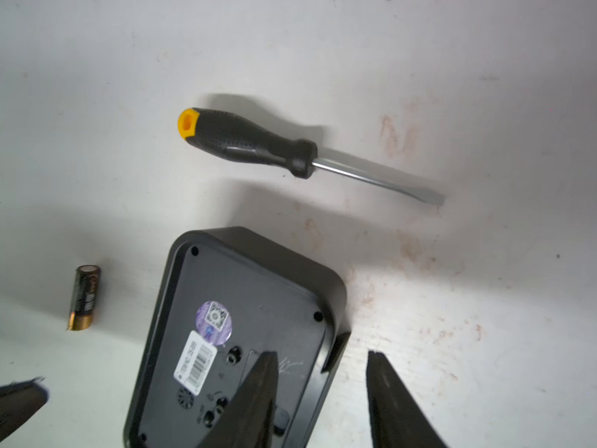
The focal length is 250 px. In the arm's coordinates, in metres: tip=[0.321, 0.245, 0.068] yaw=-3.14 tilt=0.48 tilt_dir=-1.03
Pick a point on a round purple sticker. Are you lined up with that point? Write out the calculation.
Round purple sticker: at (214, 325)
Where the gripper would land: (332, 334)
Error right in the image ≈ -0.067 m
Error up in the image ≈ -0.005 m, after correcting for the viewing angle (in raw pixels, the point is above the landing spot)
Image right, in the arm's axes = (cos(yaw), sin(yaw)) = (cos(-3.14), sin(-3.14)) = (-1.000, -0.002)
Image up, in the arm's axes = (-sin(yaw), cos(yaw)) = (0.002, -1.000)
Move = error right × image right + error up × image up = -0.067 × (-1.000, -0.002) + (-0.005) × (0.002, -1.000) = (0.067, 0.005) m
Goal = tip + move = (0.321, 0.245) + (0.067, 0.005) = (0.388, 0.250) m
Length of the move = √(0.067² + 0.005²) = 0.067 m
Lined up (within 0.02 m)? 0.067 ≥ 0.02, so no
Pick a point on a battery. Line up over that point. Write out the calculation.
Battery: at (87, 273)
Where the gripper would land: (332, 334)
Error right in the image ≈ -0.201 m
Error up in the image ≈ 0.006 m
Image right, in the arm's axes = (cos(yaw), sin(yaw)) = (cos(-3.14), sin(-3.14)) = (-1.000, -0.002)
Image up, in the arm's axes = (-sin(yaw), cos(yaw)) = (0.002, -1.000)
Move = error right × image right + error up × image up = -0.201 × (-1.000, -0.002) + 0.006 × (0.002, -1.000) = (0.201, -0.006) m
Goal = tip + move = (0.321, 0.245) + (0.201, -0.006) = (0.522, 0.239) m
Length of the move = √(0.201² + (-0.006)²) = 0.201 m
Already lined up (within 0.02 m)? 0.201 ≥ 0.02, so no
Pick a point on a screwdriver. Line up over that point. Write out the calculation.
Screwdriver: at (216, 131)
Where the gripper would land: (332, 334)
Error right in the image ≈ -0.071 m
Error up in the image ≈ 0.096 m
Image right, in the arm's axes = (cos(yaw), sin(yaw)) = (cos(-3.14), sin(-3.14)) = (-1.000, -0.002)
Image up, in the arm's axes = (-sin(yaw), cos(yaw)) = (0.002, -1.000)
Move = error right × image right + error up × image up = -0.071 × (-1.000, -0.002) + 0.096 × (0.002, -1.000) = (0.071, -0.096) m
Goal = tip + move = (0.321, 0.245) + (0.071, -0.096) = (0.392, 0.149) m
Length of the move = √(0.071² + (-0.096)²) = 0.119 m
Already lined up (within 0.02 m)? 0.119 ≥ 0.02, so no
